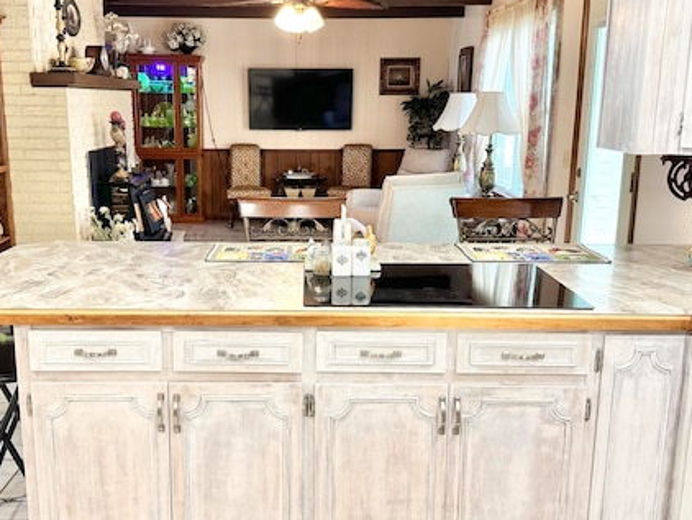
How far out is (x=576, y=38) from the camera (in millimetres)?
4758

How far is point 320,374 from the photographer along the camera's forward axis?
6.50 ft

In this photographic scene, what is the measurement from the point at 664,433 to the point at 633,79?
1.10 meters

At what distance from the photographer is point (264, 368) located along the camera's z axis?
197 centimetres

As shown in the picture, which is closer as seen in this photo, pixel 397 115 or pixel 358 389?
pixel 358 389

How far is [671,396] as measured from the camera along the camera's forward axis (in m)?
2.04

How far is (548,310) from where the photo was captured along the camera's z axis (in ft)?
6.49

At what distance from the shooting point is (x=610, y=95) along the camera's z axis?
2.56m

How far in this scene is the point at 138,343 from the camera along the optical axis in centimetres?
193

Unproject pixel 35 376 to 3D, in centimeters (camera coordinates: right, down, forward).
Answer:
(-85, 32, 195)

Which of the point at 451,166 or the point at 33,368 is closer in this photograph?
the point at 33,368

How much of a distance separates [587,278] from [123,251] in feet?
5.29

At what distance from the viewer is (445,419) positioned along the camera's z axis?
2023mm

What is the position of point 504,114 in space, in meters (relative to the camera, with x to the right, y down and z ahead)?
(1.11, -1.03, 5.21)

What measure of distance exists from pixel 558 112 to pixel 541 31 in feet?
2.29

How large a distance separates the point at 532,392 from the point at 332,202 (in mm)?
1528

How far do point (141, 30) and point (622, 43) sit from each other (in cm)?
729

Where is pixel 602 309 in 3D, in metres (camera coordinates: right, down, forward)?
(0.69, 0.13, 2.02)

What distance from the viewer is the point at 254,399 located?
1.99 m

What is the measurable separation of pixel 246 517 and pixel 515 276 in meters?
1.11

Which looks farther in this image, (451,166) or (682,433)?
(451,166)
